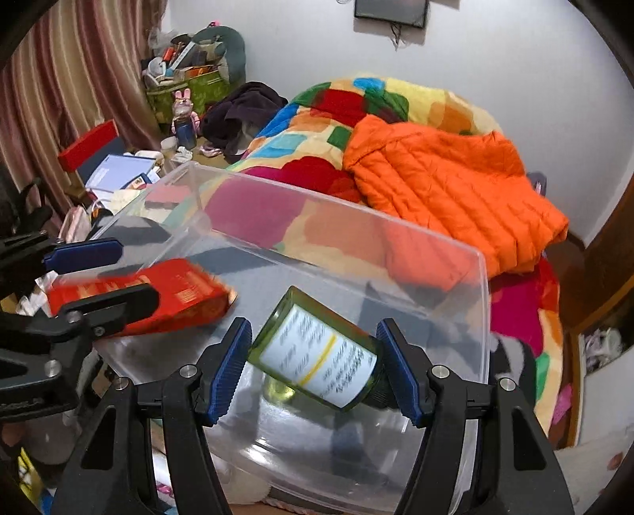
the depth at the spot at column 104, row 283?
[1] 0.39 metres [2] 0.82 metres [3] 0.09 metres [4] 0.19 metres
3
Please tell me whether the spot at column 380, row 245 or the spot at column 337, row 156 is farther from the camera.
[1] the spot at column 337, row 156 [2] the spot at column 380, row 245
1
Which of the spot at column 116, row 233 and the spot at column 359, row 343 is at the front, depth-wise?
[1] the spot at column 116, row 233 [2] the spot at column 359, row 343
2
